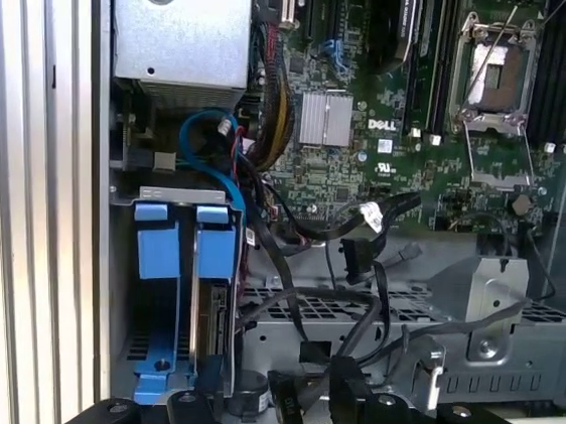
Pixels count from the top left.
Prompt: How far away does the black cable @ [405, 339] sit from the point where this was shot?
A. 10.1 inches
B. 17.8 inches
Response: A.

